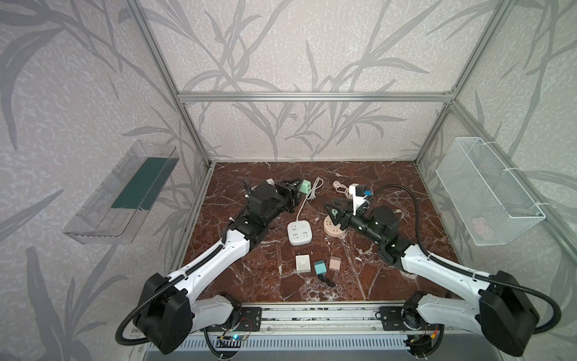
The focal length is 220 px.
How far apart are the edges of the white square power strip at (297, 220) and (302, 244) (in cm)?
10.3
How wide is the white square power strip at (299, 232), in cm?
10.1
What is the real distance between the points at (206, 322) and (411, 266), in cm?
53.6
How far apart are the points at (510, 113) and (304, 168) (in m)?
0.850
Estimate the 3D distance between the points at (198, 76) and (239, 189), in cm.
52.8
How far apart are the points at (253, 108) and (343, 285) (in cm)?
85.0
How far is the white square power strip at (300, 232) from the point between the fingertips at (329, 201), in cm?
25.5
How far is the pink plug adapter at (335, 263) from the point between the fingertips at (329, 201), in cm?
27.8
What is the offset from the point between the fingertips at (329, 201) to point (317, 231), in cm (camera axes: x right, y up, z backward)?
-2.5, -15.0, -21.6
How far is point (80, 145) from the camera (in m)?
0.563
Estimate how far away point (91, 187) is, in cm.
59.8
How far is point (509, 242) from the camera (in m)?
0.707
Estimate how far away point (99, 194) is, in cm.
62.0
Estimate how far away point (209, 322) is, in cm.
56.7
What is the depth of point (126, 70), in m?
0.719
